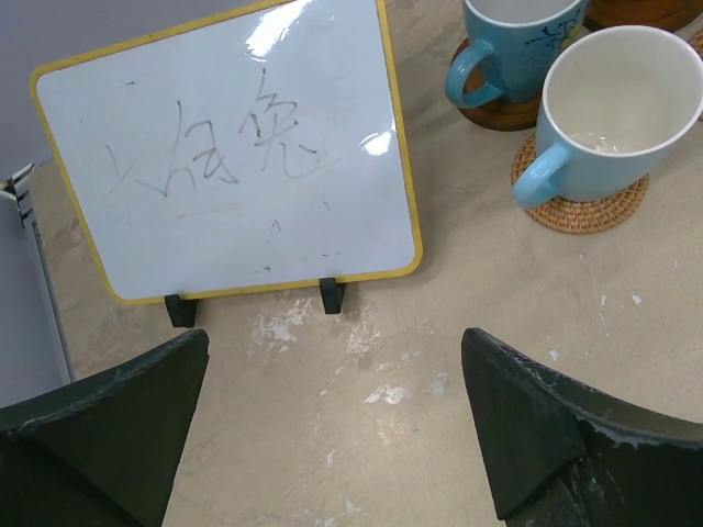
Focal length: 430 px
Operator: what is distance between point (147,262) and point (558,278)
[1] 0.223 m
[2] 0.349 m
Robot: [2] 0.349 m
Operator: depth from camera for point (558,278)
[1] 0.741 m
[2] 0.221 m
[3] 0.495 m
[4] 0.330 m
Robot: [4] 0.330 m
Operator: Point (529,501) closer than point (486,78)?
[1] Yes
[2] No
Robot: [1] Yes
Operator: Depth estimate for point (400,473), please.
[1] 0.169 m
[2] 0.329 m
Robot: [2] 0.329 m
